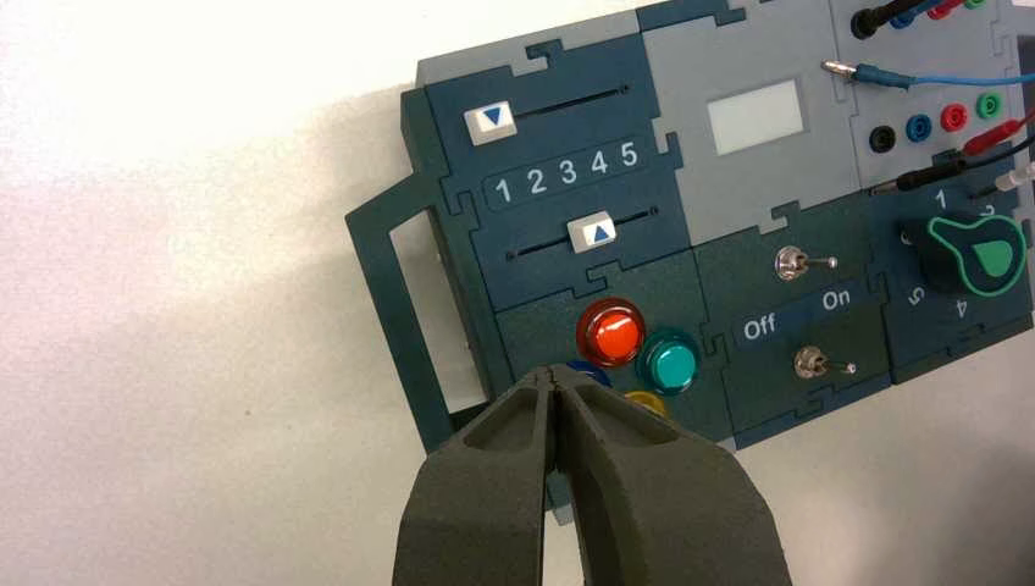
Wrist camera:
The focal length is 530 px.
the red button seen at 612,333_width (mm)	32
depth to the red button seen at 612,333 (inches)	9.3
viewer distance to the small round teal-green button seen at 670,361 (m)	0.243
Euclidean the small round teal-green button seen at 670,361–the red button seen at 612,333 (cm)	3.2
